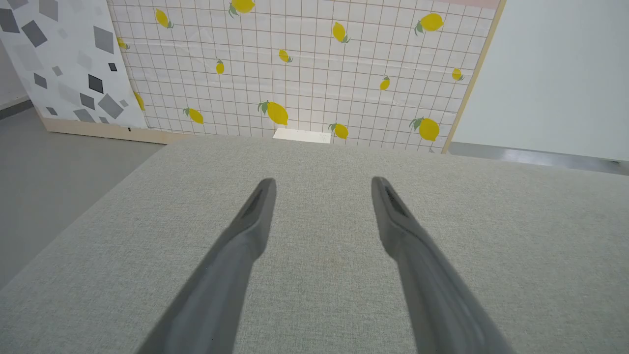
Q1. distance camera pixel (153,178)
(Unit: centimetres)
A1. 35.7 cm

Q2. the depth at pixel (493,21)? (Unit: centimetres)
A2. 71.2 cm

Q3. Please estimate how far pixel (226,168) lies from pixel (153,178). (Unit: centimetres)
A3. 10.9 cm

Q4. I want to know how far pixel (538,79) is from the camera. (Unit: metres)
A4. 0.952 m

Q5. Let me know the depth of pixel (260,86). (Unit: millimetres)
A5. 899 mm

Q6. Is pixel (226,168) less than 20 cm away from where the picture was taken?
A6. no

